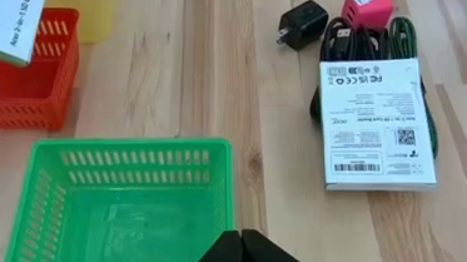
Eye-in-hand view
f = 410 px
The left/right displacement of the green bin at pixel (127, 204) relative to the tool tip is 7.9 cm to the left.
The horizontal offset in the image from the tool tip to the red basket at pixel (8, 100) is 17.8 cm to the left.
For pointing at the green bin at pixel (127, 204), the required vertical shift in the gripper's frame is down.
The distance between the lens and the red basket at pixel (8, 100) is 33.9 cm.
